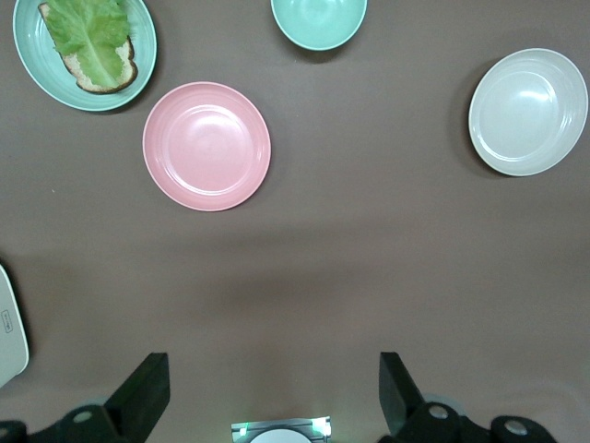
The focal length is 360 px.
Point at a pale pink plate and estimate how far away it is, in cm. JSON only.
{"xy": [207, 145], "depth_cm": 57.7}
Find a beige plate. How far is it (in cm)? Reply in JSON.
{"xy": [528, 111], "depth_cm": 57.9}
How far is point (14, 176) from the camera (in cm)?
57.4
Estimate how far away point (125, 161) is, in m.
0.579
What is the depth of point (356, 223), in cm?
61.7
